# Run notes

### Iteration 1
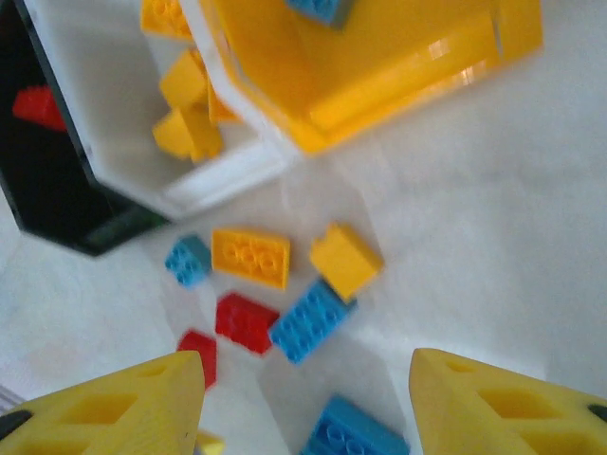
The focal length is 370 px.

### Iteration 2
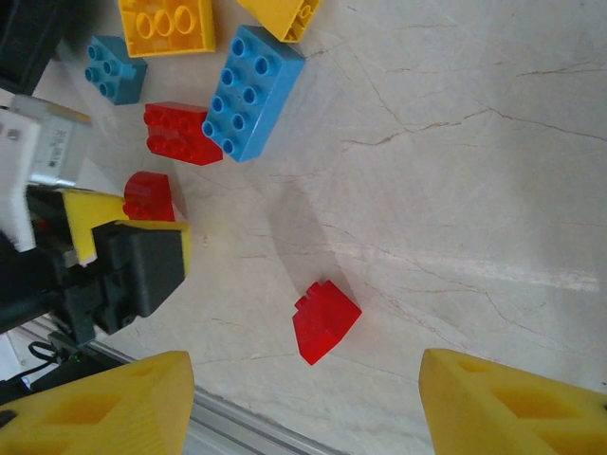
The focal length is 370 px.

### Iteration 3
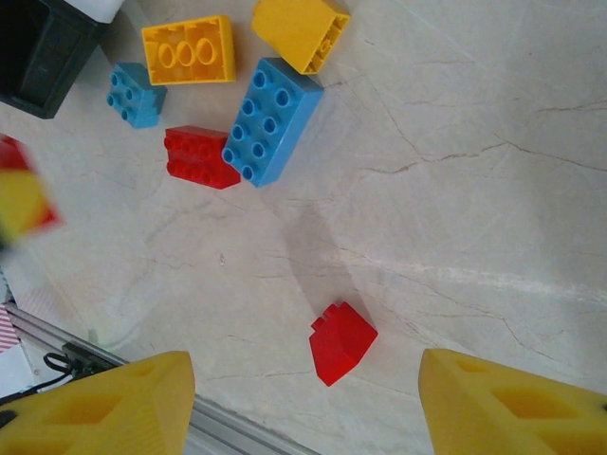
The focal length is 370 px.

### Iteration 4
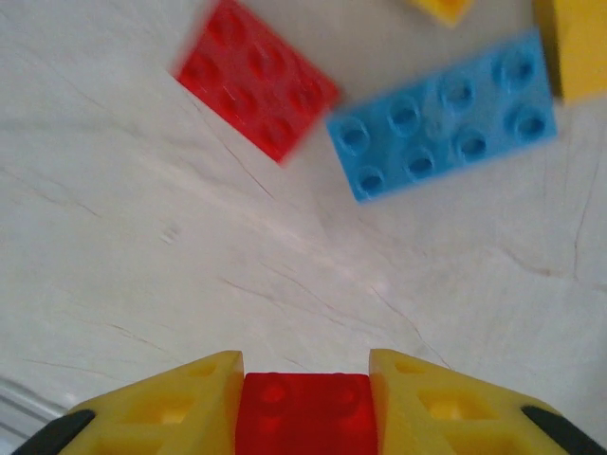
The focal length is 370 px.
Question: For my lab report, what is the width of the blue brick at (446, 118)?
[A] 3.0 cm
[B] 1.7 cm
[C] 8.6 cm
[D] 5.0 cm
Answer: A

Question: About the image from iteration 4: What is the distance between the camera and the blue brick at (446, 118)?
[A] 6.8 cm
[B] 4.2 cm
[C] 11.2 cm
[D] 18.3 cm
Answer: C

